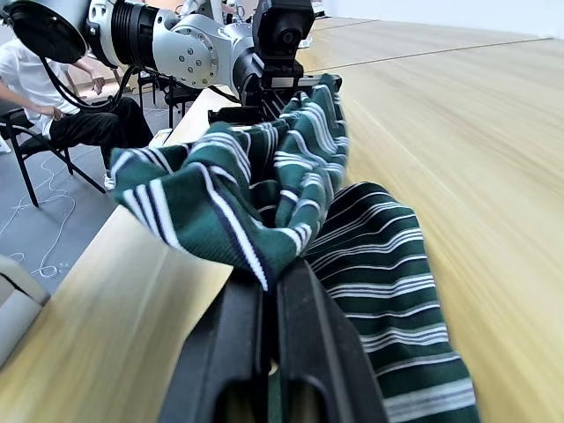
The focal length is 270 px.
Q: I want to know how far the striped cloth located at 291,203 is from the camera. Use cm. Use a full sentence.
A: The depth of the striped cloth located at 291,203 is 9.8 centimetres.
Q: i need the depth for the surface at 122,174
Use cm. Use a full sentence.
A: The camera is separated from the surface at 122,174 by 7.5 centimetres.
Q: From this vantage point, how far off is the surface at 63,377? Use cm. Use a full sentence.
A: The z-distance from the camera to the surface at 63,377 is 18.4 centimetres.
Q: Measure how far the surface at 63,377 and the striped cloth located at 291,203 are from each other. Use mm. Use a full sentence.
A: The 3D distance between the surface at 63,377 and the striped cloth located at 291,203 comes to 210 millimetres.
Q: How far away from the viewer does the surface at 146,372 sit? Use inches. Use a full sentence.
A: From the lens, the surface at 146,372 is about 7.1 inches away.
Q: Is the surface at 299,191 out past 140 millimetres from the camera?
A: no
